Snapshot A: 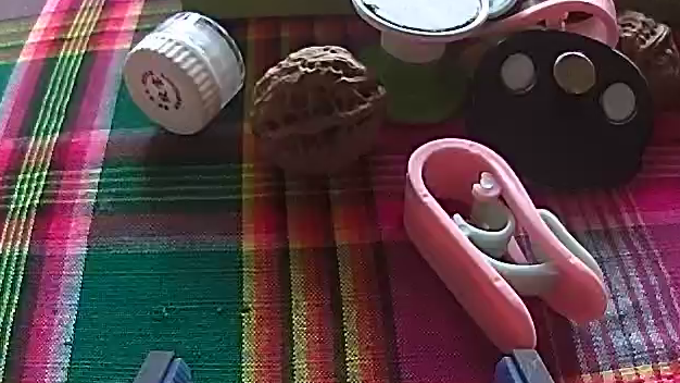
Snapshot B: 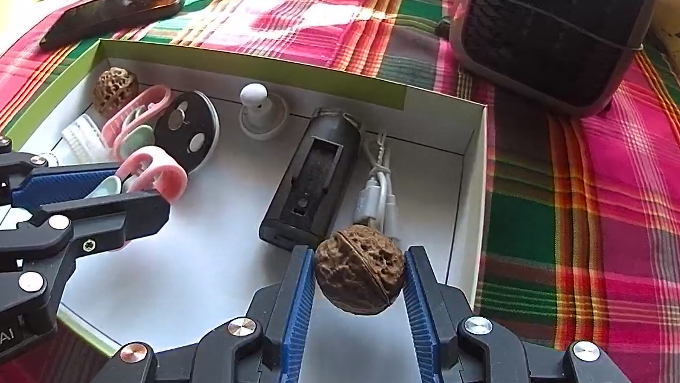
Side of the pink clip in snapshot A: right.
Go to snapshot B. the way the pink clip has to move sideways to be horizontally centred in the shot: right.
